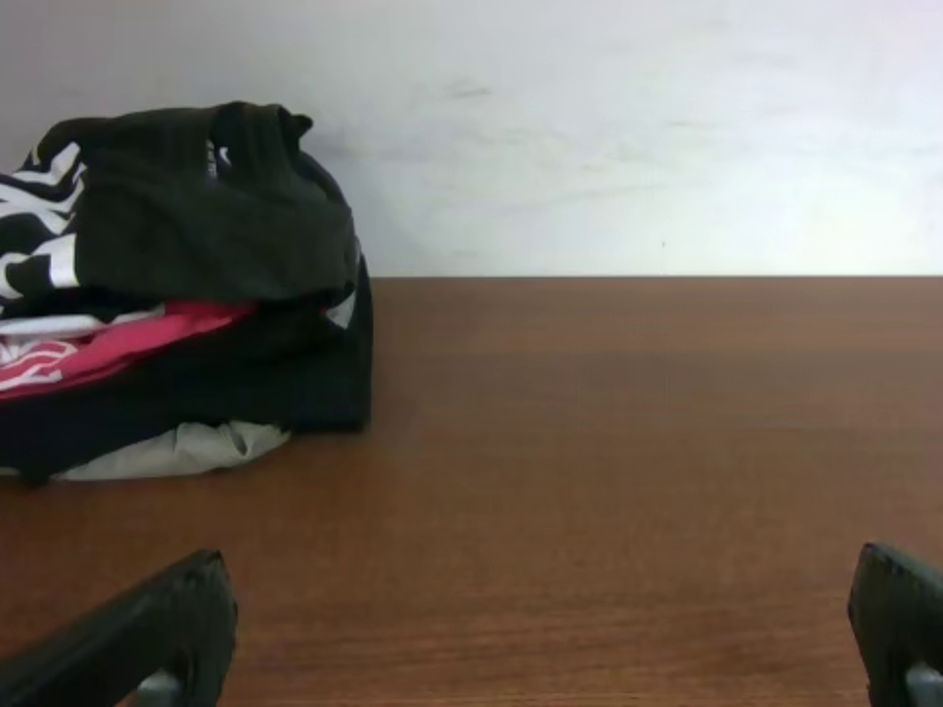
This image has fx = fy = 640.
**Question:** Which way should the end effector shift to line up with the dark cloth at (277,370), left or right?
**Answer:** From what I can see, left.

**Question:** What's the approach distance from the fingertips to the dark cloth at (277,370)?
**Answer:** The dark cloth at (277,370) is 11.2 inches ahead.

